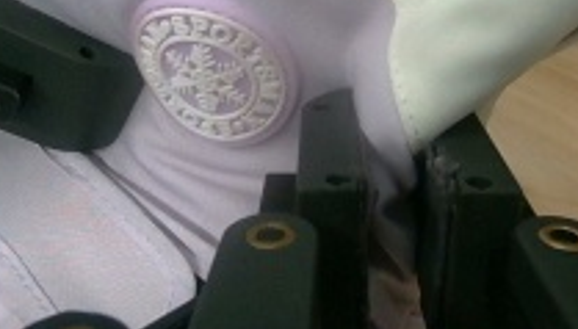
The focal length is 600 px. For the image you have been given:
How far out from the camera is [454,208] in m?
0.078

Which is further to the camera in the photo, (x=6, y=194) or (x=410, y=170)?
(x=6, y=194)

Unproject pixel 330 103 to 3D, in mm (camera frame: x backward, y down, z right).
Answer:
(-93, -10, 7)

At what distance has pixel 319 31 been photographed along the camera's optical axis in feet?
0.285

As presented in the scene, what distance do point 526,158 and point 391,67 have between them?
181 millimetres

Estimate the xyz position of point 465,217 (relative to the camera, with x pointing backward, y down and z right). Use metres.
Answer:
(-0.077, 0.007, 0.023)

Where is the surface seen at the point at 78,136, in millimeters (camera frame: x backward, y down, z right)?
(-100, -5, -34)

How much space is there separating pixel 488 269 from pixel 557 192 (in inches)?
6.93

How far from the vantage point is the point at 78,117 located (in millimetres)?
97

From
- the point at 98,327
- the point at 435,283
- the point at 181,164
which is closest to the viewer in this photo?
the point at 98,327

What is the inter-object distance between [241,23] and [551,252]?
51 mm

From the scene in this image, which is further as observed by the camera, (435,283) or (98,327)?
(435,283)

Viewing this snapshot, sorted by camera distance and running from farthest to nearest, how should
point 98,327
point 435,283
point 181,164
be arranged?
point 181,164 → point 435,283 → point 98,327

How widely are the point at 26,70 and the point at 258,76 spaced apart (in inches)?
1.35

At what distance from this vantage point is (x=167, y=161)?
0.110 m

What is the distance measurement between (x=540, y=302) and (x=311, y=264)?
0.025 meters

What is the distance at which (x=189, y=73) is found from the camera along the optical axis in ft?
0.300

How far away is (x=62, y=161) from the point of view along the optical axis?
11.4 centimetres

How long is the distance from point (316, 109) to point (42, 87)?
42 mm

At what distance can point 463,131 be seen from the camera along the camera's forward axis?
0.090 meters

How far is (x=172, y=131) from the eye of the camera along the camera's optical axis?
10.4cm

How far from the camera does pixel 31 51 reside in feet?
0.290
